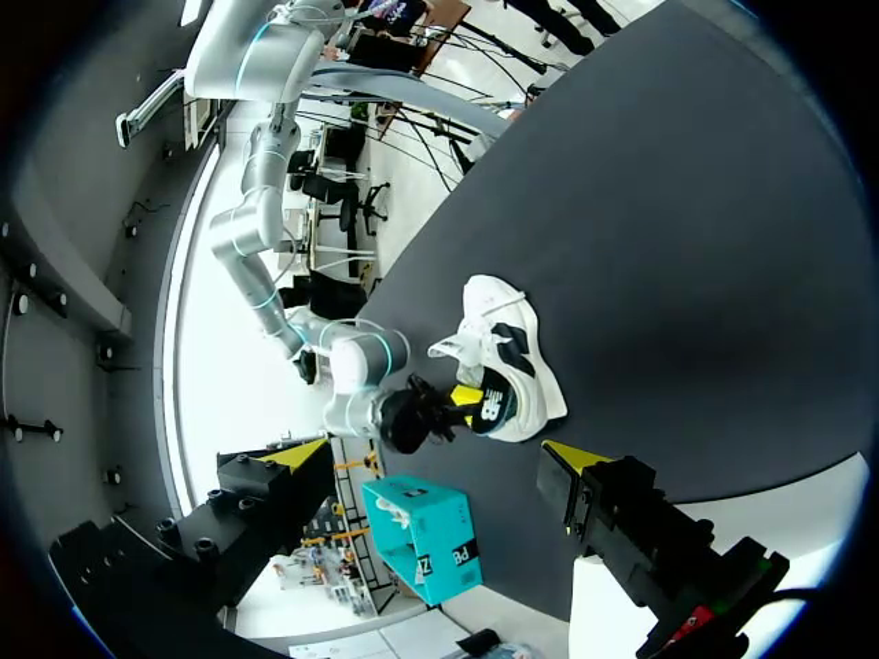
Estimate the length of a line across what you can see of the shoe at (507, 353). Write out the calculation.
Real span ≈ 13.8 cm
Endpoints: (461, 381), (537, 336)
Apparent span = sqrt((537 - 461)^2 + (381 - 336)^2) = 88 px
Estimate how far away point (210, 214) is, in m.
2.970
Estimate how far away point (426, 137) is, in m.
2.246
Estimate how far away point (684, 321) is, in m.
0.243
